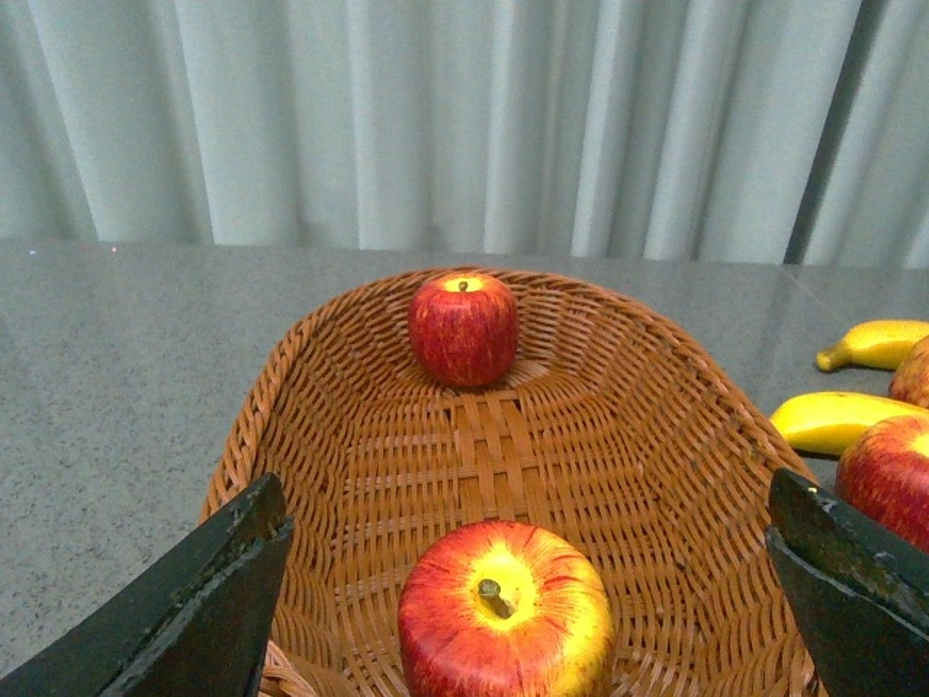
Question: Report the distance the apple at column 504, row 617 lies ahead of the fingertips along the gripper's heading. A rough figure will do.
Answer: 0.03m.

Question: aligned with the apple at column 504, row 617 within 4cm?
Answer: no

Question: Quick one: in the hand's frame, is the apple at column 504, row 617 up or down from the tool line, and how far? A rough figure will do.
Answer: Down 0.09m.

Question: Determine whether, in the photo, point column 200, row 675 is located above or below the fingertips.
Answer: Below.

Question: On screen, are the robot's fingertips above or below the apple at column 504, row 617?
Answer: Above.

